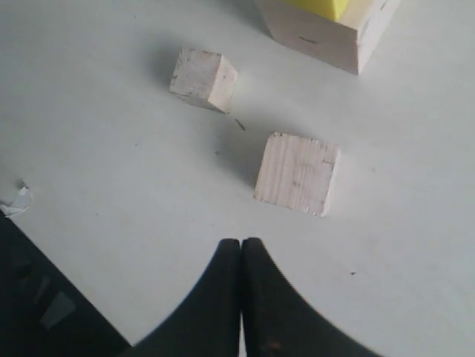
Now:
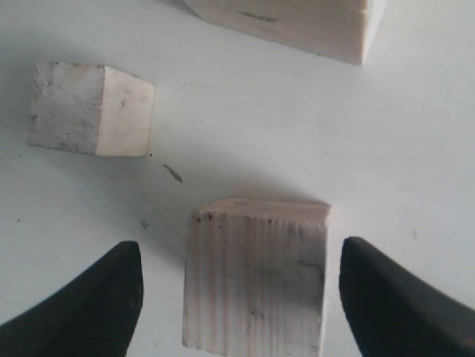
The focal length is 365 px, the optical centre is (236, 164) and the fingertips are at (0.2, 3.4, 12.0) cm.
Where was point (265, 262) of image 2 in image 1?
[305, 159]
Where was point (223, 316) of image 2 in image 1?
[278, 184]
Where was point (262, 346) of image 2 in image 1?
[296, 200]
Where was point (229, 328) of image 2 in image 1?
[280, 190]
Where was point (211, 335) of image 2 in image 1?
[270, 193]
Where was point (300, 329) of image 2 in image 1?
[317, 193]
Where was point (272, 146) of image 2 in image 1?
[305, 114]
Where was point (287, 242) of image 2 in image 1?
[319, 151]
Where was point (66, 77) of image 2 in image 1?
[198, 58]
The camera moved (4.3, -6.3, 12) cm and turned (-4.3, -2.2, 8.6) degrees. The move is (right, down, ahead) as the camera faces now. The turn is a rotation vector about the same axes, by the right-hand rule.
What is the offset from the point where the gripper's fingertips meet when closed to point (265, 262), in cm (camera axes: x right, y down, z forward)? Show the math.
Same point in image 1: (305, 159)
Lens distortion: small
With the camera's turn undone = (305, 159) rotated by (4.3, 2.2, -8.6) degrees = (316, 120)
Shift in y = 120 - 262 = -142 px
Pixels from centre = 120 - 164 = -44 px
Depth = (focal length · move down - pixels from centre · move ahead) / shift = (365 · (-6.3) - (-44) · 12) / (-142) = (-2299.5 - (-528)) / (-142) = -1771.5 / (-142) = 12.5 cm
Right of the camera = (x - centre x) · depth / focal length = (265 - 236) · 12.5 / 365 = 1.0 cm
Down from the camera = (y - centre y) · depth / focal length = (262 - 164) · 12.5 / 365 = 3.4 cm
Offset = (right, down, depth) - fingertips = (1.0, 3.4, 12.5) - (0.2, 3.4, 12.0) = (0.8, 0.0, 0.5) cm
Between the fingers? yes
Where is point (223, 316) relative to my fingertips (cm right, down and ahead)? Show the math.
Same point in image 1: (278, 184)
Lens distortion: small
With the camera's turn undone = (278, 184) rotated by (4.3, 2.2, -8.6) degrees = (293, 149)
Shift in y = 149 - 316 = -167 px
Pixels from centre = 149 - 164 = -15 px
Depth = (focal length · move down - pixels from centre · move ahead) / shift = (365 · (-6.3) - (-15) · 12) / (-167) = (-2299.5 - (-180)) / (-167) = -2119.5 / (-167) = 12.7 cm
Right of the camera = (x - centre x) · depth / focal length = (223 - 236) · 12.7 / 365 = -0.5 cm
Down from the camera = (y - centre y) · depth / focal length = (316 - 164) · 12.7 / 365 = 5.3 cm
Offset = (right, down, depth) - fingertips = (-0.5, 5.3, 12.7) - (0.2, 3.4, 12.0) = (-0.7, 1.9, 0.7) cm
Between the fingers? no
